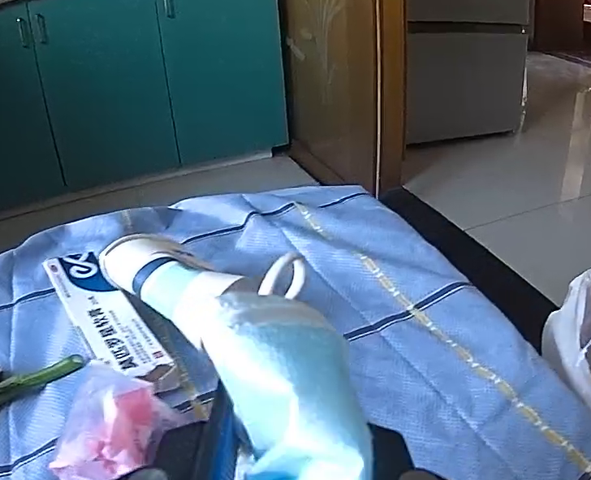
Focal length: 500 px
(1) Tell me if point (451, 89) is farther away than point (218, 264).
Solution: yep
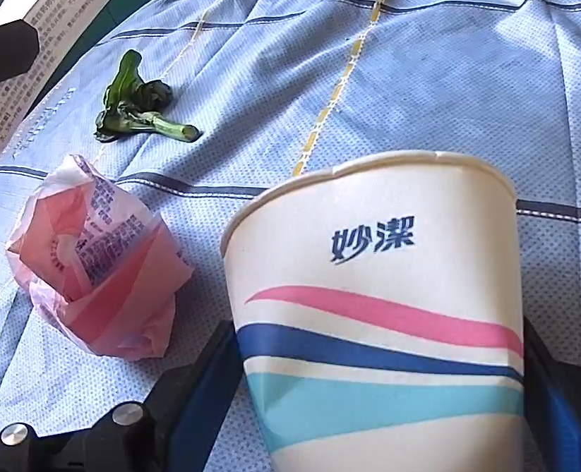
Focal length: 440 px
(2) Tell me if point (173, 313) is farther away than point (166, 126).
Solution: nope
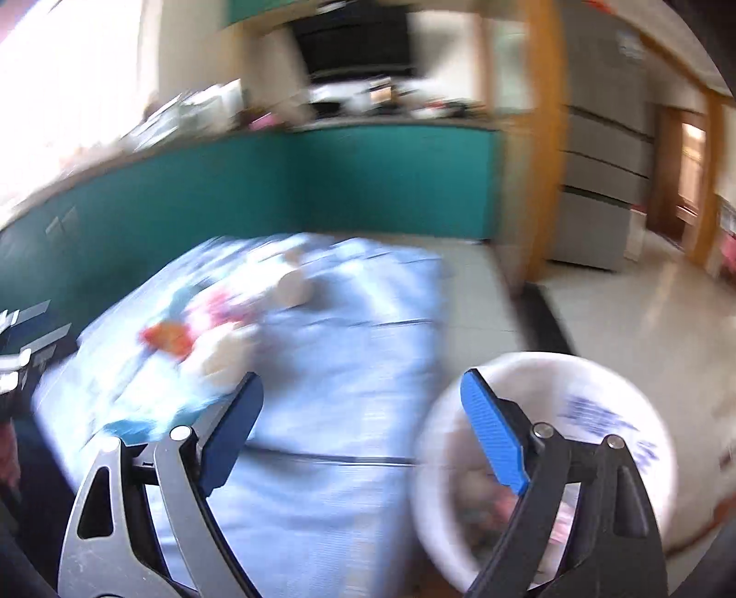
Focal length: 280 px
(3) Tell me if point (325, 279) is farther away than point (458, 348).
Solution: nope
